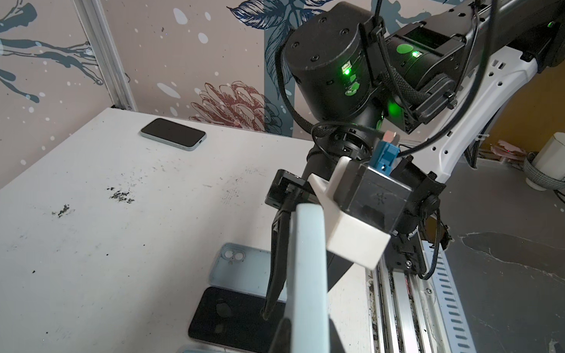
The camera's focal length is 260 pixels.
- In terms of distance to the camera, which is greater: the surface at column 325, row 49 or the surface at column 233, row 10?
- the surface at column 233, row 10
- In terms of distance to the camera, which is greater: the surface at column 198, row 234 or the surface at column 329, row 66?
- the surface at column 198, row 234
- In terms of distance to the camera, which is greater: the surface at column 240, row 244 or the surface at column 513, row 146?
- the surface at column 513, row 146
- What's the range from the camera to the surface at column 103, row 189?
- approx. 55.6 centimeters
